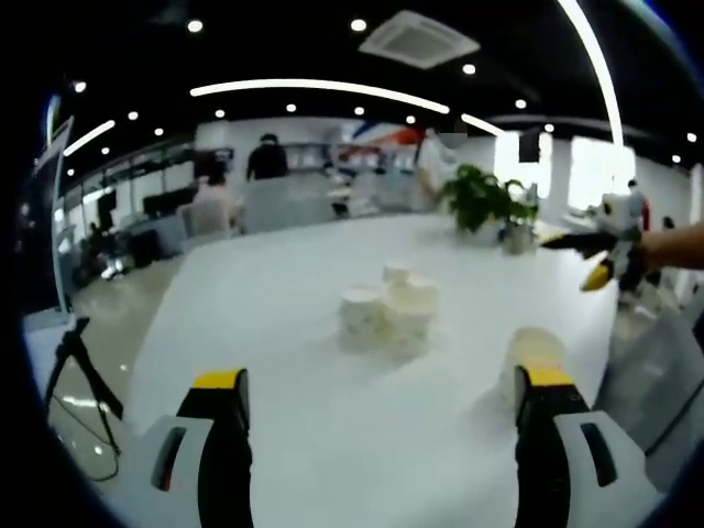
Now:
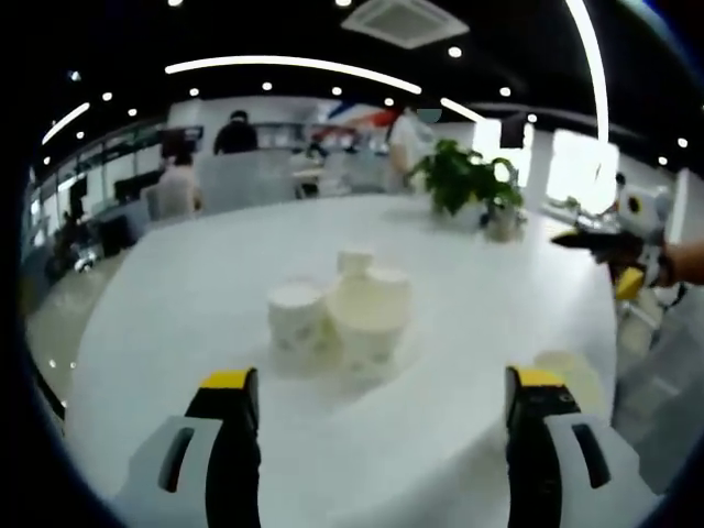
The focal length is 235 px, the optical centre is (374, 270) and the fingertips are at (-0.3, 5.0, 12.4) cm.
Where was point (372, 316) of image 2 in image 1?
[413, 307]
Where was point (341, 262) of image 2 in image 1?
[386, 274]
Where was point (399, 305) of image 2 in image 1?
[432, 301]
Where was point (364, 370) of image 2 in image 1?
[408, 343]
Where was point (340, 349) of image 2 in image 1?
[390, 331]
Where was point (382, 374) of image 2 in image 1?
[418, 349]
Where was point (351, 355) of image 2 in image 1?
[399, 333]
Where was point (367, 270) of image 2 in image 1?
[408, 279]
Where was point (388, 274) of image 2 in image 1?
[423, 282]
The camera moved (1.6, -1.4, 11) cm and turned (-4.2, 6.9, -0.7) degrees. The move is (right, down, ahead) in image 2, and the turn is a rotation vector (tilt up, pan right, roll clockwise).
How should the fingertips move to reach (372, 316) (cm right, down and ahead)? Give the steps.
In image 1: (413, 307)
Lens distortion: small
Corrected for the turn = (413, 307) rotated by (4.2, -6.9, 0.7) degrees = (384, 289)
Disparity in y = 289 - 316 = -27 px
Pixels from centre = 289 - 270 = 19 px
Depth = (focal length · move down - pixels from centre · move ahead) / disparity = (235 · (-1.4) - 19 · 11) / (-27) = (-329 - 209) / (-27) = -538 / (-27) = 19.9 cm
Right of the camera = (x - centre x) · depth / focal length = (372 - 374) · 19.9 / 235 = -0.2 cm
Down from the camera = (y - centre y) · depth / focal length = (316 - 270) · 19.9 / 235 = 3.9 cm
From the fingertips = (right, down, depth) - fingertips = (-0.2, 3.9, 19.9) - (-0.3, 5.0, 12.4) = (0.1, -1.1, 7.5) cm
Between the fingers? no
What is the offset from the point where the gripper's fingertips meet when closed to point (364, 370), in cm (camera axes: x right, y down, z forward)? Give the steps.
In image 1: (408, 343)
Lens distortion: small
Corrected for the turn = (408, 343) rotated by (4.2, -6.9, 0.7) degrees = (378, 324)
Disparity in y = 324 - 370 = -46 px
Pixels from centre = 324 - 270 = 54 px
Depth = (focal length · move down - pixels from centre · move ahead) / disparity = (235 · (-1.4) - 54 · 11) / (-46) = (-329 - 594) / (-46) = -923 / (-46) = 20.1 cm
Right of the camera ≈ -0.9 cm
Down from the camera ≈ 9.1 cm
From the fingertips = (right, down, depth) - fingertips = (-0.9, 9.1, 20.1) - (-0.3, 5.0, 12.4) = (-0.6, 4.1, 7.7) cm
Between the fingers? no
